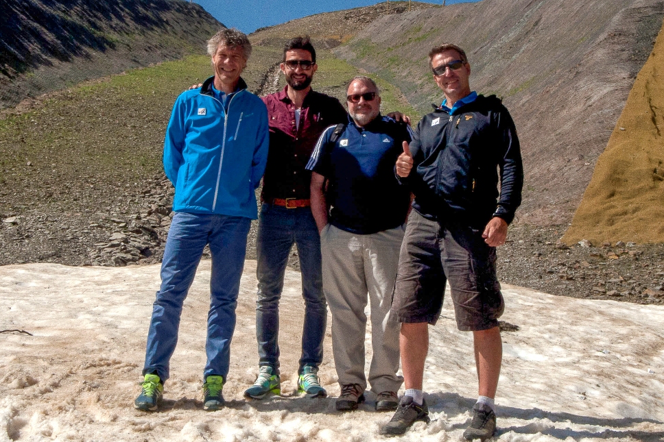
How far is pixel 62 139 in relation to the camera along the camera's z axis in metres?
18.7

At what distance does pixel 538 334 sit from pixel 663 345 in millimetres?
1247

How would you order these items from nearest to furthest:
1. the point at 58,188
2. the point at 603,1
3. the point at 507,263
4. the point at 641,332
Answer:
the point at 641,332, the point at 507,263, the point at 58,188, the point at 603,1

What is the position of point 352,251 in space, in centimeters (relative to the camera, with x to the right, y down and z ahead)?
(13, 18, 449)

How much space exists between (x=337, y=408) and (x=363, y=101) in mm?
1846

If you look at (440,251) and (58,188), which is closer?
(440,251)

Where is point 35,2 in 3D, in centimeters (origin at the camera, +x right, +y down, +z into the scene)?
(-1327, -981, 3328)

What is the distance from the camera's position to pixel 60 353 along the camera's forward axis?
529 centimetres

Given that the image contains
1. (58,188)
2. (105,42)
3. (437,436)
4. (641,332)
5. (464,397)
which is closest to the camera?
(437,436)

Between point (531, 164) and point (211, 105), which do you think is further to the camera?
point (531, 164)

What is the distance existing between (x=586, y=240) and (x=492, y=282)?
9498 mm

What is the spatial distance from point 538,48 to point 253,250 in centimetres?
1818

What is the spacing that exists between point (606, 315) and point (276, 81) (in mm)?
24084

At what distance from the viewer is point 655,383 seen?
644 centimetres

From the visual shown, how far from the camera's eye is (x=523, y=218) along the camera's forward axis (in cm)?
1445

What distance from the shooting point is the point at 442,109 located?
14.2 ft

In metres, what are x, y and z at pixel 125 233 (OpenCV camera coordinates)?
(-3.24, 0.19, 11.87)

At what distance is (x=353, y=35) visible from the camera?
199 ft

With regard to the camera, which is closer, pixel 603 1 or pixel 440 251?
pixel 440 251

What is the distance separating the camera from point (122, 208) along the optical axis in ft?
44.3

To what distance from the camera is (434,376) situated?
5.60 metres

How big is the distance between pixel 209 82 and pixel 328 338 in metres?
2.69

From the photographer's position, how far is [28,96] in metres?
23.1
